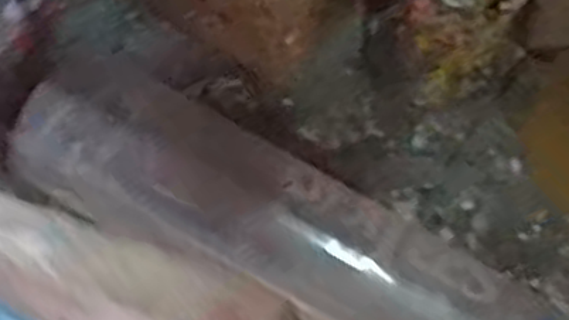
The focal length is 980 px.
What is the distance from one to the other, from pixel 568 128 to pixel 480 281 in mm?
158

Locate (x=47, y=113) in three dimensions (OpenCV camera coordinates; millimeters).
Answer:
(-150, -29, 614)

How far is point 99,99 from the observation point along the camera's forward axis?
24.29 inches

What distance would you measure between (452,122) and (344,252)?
0.670 ft

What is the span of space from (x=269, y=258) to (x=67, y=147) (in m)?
0.145

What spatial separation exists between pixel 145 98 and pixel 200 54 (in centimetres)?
15.5

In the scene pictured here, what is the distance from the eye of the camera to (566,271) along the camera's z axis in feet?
2.221

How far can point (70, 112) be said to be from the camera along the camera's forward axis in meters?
0.614

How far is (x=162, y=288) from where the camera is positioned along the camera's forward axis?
0.337 metres

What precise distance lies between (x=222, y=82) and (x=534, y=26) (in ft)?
0.820

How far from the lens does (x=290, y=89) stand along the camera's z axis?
0.728 m

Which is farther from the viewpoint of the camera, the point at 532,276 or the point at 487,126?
the point at 487,126

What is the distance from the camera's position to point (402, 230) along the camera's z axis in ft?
2.071

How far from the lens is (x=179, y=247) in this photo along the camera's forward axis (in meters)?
0.597

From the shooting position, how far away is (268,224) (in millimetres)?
582

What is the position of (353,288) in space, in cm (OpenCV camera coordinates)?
(4.0, 7.6, 58.1)

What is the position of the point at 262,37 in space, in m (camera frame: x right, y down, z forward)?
(-0.016, -0.088, 0.713)

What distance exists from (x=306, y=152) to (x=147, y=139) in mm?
161

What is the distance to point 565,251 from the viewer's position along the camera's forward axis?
2.240 feet
